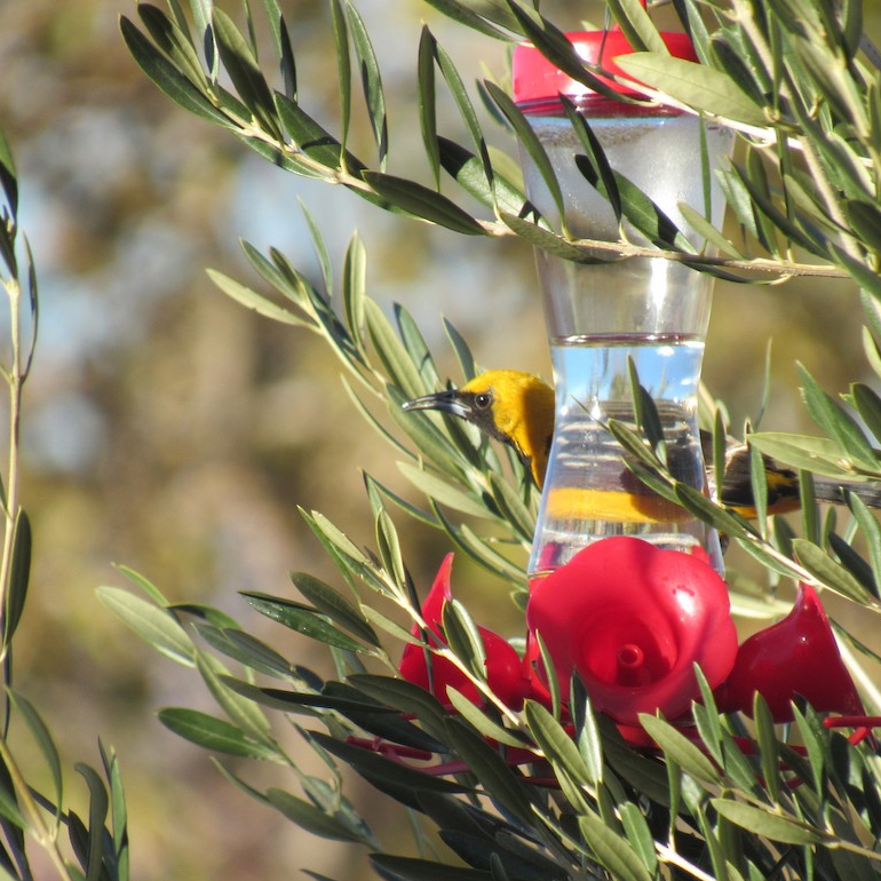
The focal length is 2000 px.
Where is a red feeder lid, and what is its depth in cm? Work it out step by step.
Position in the image: (592, 54)
Opposite edges: (512, 80), (691, 40)
Size in pixels = √((691 - 512)² + (80 - 40)²) = 183 px
Physical size ≈ 5.9 cm
Distance from the camera = focal length × physical size / size in pixels = 2000 × 5.9 / 183 = 64.5 cm
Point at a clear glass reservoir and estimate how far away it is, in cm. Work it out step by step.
Position in the image: (620, 303)
Opposite edges: (616, 32), (620, 534)
Size in pixels = √((620 - 616)² + (534 - 32)²) = 502 px
Physical size ≈ 19.0 cm
Distance from the camera = focal length × physical size / size in pixels = 2000 × 19.0 / 502 = 75.7 cm
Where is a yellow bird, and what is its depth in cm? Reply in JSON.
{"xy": [533, 435], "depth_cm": 87.7}
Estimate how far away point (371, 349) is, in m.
0.686
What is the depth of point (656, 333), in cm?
79.2
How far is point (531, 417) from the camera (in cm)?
87.0
